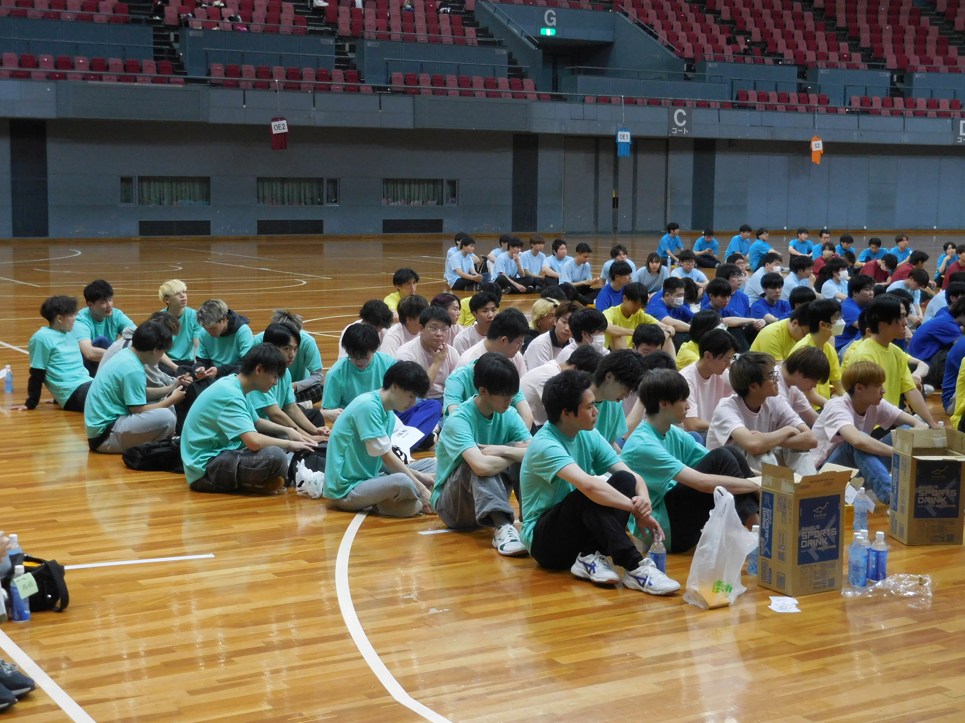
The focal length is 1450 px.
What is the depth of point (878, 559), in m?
6.001
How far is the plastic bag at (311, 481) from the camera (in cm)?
762.0
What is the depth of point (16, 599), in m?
5.451
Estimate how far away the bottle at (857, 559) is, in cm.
595.4
